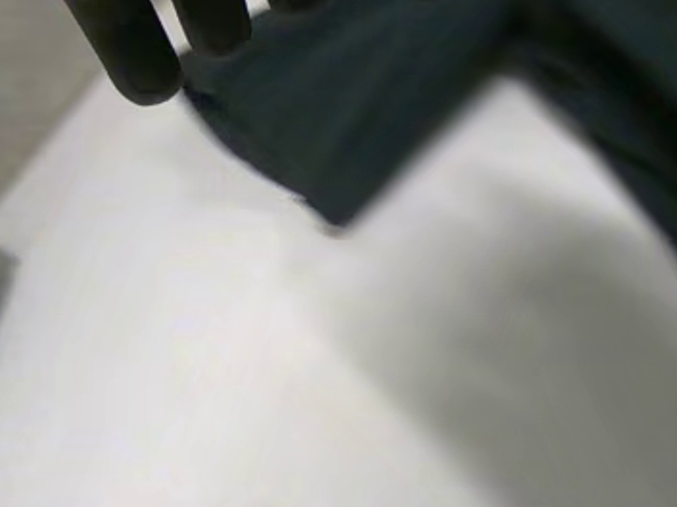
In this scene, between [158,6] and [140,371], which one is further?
[158,6]

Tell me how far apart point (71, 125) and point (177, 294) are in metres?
0.386

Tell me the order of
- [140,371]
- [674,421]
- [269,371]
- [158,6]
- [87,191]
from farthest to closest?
1. [158,6]
2. [87,191]
3. [140,371]
4. [269,371]
5. [674,421]

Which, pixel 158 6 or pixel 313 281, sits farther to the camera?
pixel 158 6

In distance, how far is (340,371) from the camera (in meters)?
0.294

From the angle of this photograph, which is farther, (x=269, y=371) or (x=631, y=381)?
(x=269, y=371)

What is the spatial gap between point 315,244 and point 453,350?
10.6cm

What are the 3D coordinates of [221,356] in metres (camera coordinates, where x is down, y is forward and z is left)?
(0.046, 0.352, 0.052)

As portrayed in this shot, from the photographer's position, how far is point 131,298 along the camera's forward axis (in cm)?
44.1

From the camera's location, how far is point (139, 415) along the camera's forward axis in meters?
0.371

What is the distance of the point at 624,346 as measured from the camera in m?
0.227

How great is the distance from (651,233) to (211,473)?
19.4 centimetres

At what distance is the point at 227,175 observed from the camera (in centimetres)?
44.5

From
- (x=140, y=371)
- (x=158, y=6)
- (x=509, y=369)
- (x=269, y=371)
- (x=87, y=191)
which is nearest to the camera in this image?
(x=509, y=369)

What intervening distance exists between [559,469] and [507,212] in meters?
0.101

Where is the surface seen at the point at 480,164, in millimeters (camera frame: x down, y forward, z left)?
(-37, 305, -59)

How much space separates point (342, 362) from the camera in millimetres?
297

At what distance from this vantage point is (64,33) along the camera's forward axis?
2.390 ft

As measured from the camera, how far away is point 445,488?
0.239 m

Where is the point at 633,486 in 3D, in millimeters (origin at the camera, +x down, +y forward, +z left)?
(65, 205, -82)

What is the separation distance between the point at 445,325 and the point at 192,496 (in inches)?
5.00

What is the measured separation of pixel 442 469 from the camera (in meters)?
0.243
